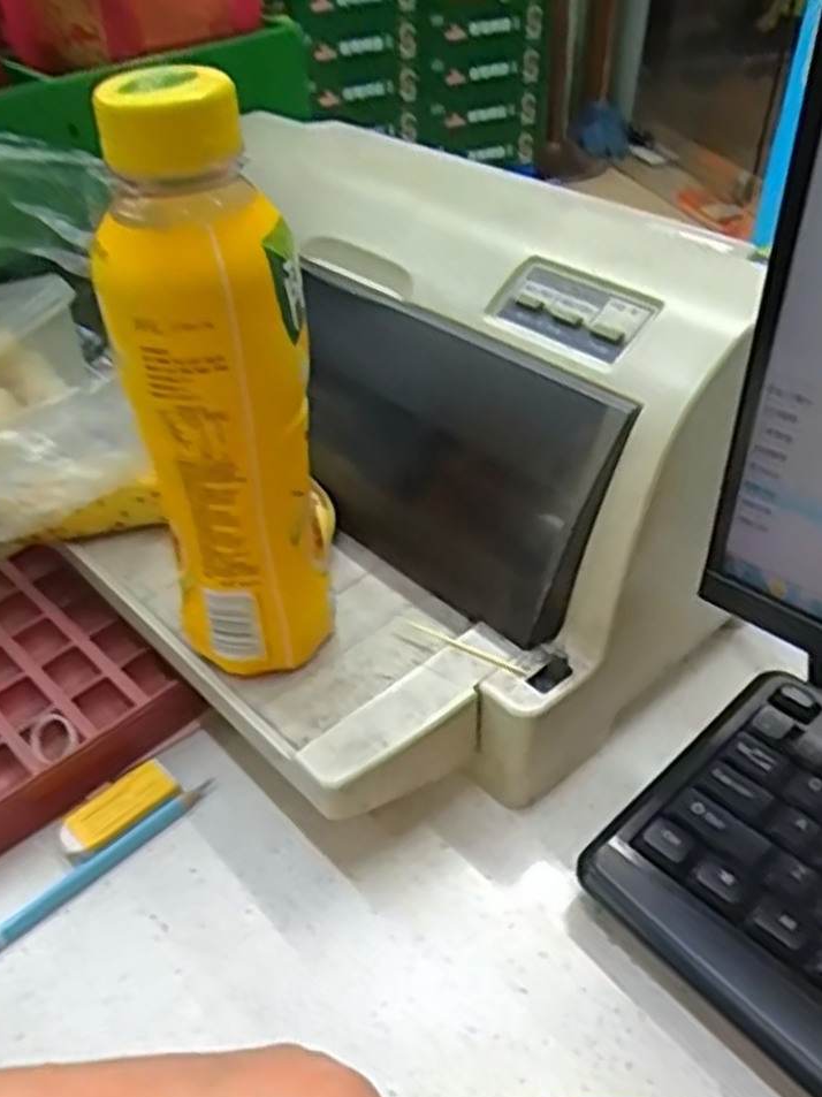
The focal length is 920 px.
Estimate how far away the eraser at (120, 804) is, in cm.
39.5
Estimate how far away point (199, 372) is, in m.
0.299
